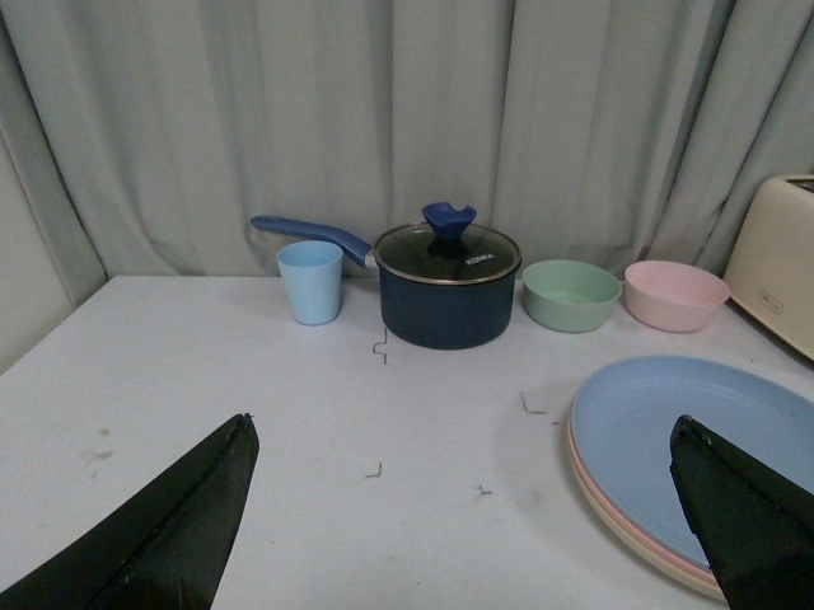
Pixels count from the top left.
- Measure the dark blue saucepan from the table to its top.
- approx. 13.2 centimeters
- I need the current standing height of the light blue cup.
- approx. 8.3 centimeters
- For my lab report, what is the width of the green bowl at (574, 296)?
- approx. 10.9 centimeters
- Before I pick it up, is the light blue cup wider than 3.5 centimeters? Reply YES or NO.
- YES
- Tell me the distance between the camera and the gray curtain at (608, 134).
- approx. 59.6 centimeters
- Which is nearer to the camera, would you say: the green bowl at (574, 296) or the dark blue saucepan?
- the dark blue saucepan
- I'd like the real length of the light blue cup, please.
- approx. 10.3 centimeters
